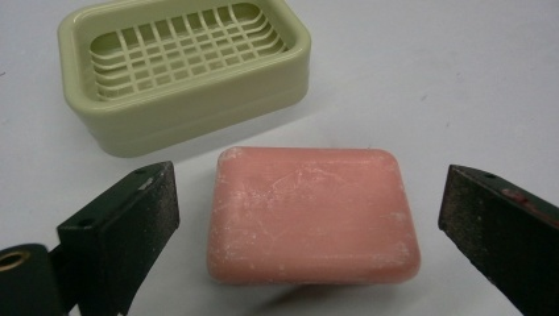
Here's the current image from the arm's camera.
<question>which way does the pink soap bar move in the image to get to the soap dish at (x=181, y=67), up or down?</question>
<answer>up</answer>
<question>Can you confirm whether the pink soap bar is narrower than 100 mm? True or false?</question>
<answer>true</answer>
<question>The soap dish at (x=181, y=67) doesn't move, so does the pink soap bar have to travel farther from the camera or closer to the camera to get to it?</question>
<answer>farther</answer>
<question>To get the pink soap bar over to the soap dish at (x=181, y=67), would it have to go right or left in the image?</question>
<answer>left</answer>
